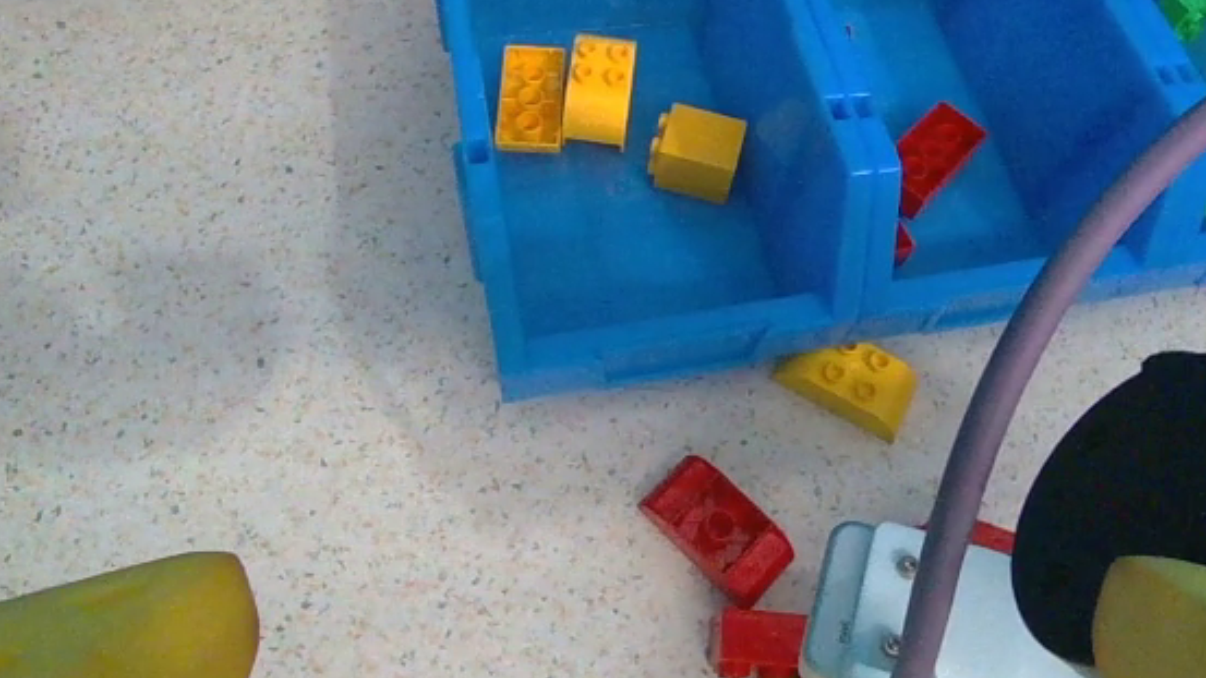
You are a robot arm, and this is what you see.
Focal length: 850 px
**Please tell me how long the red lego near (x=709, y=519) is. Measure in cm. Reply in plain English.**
The estimated length of the red lego near (x=709, y=519) is 5.8 cm.

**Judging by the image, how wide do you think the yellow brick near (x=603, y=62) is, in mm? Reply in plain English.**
The yellow brick near (x=603, y=62) is approximately 31 mm in width.

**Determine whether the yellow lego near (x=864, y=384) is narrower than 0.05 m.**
Yes

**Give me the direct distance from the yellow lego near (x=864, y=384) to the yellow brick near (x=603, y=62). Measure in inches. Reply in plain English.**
The yellow brick near (x=603, y=62) lies at a distance from the yellow lego near (x=864, y=384) of about 8.0 in.

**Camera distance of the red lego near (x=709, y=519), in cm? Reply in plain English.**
The z-distance from the camera to the red lego near (x=709, y=519) is 35.2 cm.

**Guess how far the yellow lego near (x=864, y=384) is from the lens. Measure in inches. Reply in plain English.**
The yellow lego near (x=864, y=384) appears at a camera distance of 15.2 in.

